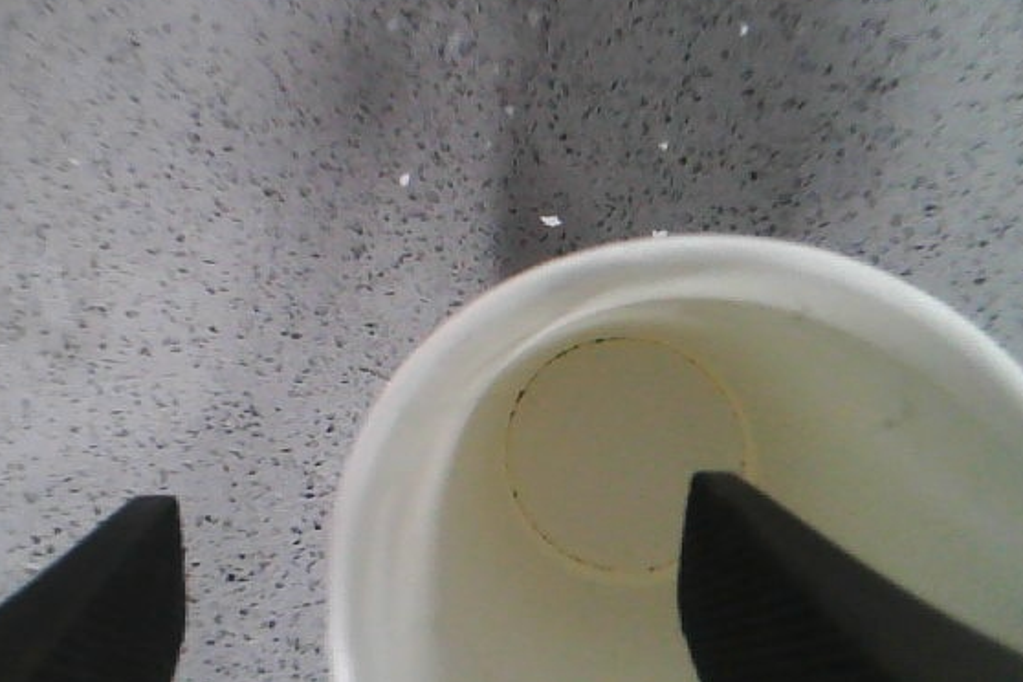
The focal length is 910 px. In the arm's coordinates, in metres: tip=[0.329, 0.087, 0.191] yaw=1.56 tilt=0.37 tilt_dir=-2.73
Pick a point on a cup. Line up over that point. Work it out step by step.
Cup: at (512, 657)
Going straight down, the gripper lands at: (454, 487)
Gap right in the picture ≈ 0.009 m
Gap up in the picture ≈ -0.036 m
Picture right, in the arm's axes = (cos(yaw), sin(yaw)) = (cos(1.56), sin(1.56)) = (0.011, 1.000)
Picture up, in the arm's axes = (-sin(yaw), cos(yaw)) = (-1.000, 0.011)
Move = gap right × picture right + gap up × picture up = 0.009 × (0.011, 1.000) + (-0.036) × (-1.000, 0.011) = (0.036, 0.009) m
Goal = tip + move = (0.329, 0.087) + (0.036, 0.009) = (0.365, 0.096) m
Distance to move = √(0.036² + 0.009²) = 0.037 m
Lined up to begin with (within 0.02 m)? 0.037 ≥ 0.02, so no
